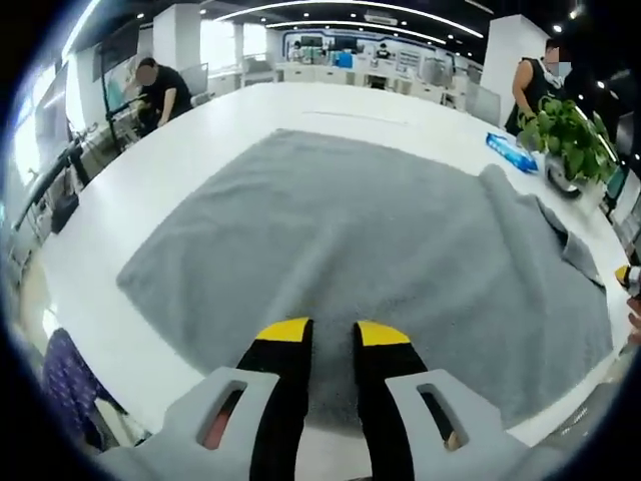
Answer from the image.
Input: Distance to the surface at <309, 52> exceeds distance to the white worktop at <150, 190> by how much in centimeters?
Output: 367.6 cm
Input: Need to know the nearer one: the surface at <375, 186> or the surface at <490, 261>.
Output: the surface at <490, 261>
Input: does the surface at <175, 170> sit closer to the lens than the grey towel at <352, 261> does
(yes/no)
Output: no
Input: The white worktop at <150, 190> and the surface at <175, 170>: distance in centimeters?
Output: 5.1 cm
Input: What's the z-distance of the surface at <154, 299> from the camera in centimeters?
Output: 11.9 cm
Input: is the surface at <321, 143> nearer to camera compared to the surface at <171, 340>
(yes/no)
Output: no
